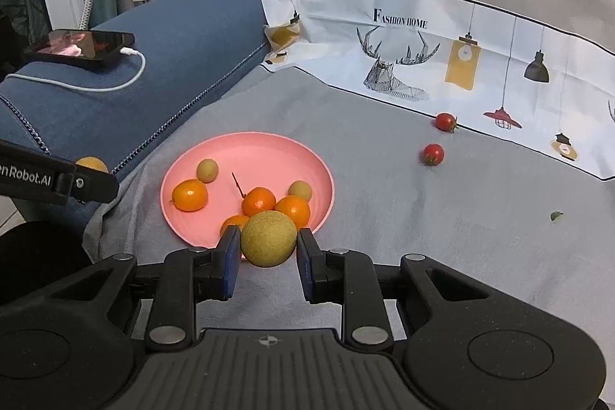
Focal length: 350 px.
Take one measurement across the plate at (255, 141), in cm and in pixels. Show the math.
Physical size ≈ 20.1 cm
Edges: (160, 200), (330, 171)
Size in the image = √((330 − 160)² + (200 − 171)²) = 172 px
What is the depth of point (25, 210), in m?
0.351
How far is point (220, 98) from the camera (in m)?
0.592
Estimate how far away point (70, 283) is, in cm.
7.3
